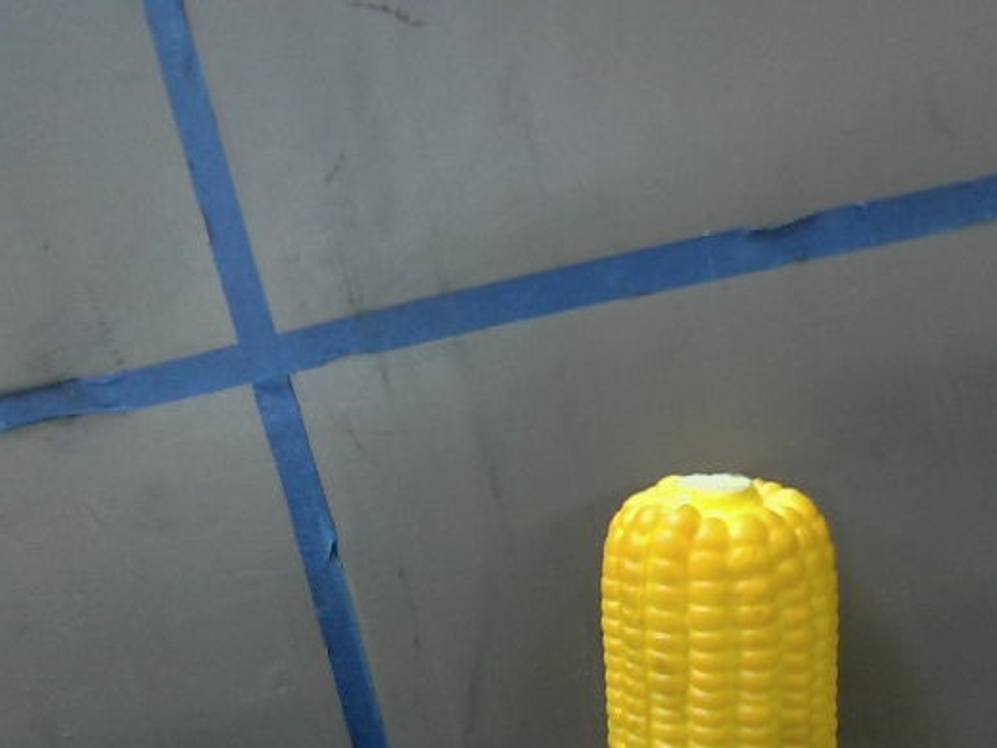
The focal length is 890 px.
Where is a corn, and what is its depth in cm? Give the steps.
Pixel: (718, 574)
Edges: (606, 697), (834, 697)
Apparent size = 834 − 606 = 228 px
Actual size ≈ 4.7 cm
Distance = focal length × actual size ÷ apparent size = 890 × 4.7 ÷ 228 = 18.3 cm
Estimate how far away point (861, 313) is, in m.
0.201
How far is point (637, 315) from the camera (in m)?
0.207
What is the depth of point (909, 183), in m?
0.195
